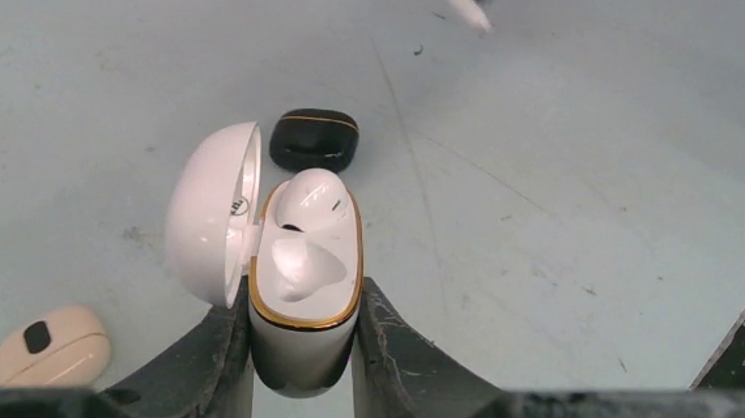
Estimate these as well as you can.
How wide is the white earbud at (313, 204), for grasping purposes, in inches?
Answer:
0.6 inches.
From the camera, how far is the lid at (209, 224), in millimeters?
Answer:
101 millimeters.
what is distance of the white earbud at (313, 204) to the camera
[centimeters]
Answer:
12.3 centimeters.
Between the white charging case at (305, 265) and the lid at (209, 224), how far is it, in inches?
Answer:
0.9 inches.
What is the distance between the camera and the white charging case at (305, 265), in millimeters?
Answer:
112 millimeters.
